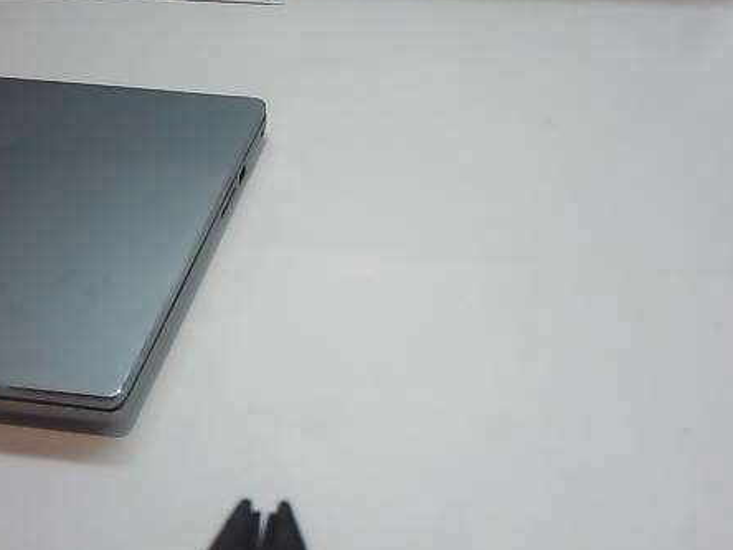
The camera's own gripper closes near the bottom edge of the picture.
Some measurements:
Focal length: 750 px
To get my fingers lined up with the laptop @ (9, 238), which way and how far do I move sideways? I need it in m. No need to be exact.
left by 0.14 metres
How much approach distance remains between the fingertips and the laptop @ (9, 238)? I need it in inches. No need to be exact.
8 inches
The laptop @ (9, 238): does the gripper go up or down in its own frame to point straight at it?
down
